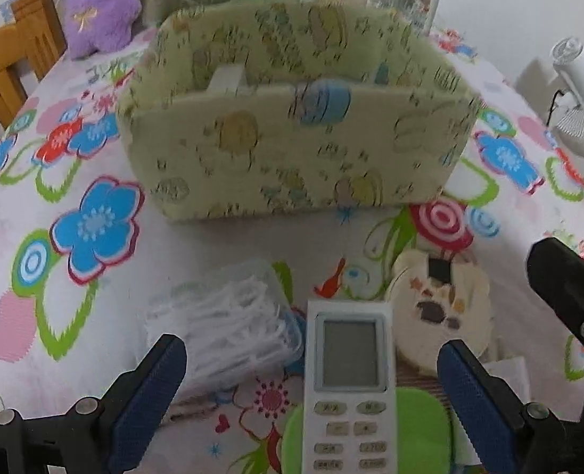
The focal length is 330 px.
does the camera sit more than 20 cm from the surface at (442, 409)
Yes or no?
No
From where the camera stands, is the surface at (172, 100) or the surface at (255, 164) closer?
The surface at (172, 100)
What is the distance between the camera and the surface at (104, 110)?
29.4 cm
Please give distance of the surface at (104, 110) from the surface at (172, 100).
23.5 cm
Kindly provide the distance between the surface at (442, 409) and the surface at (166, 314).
16.2 cm
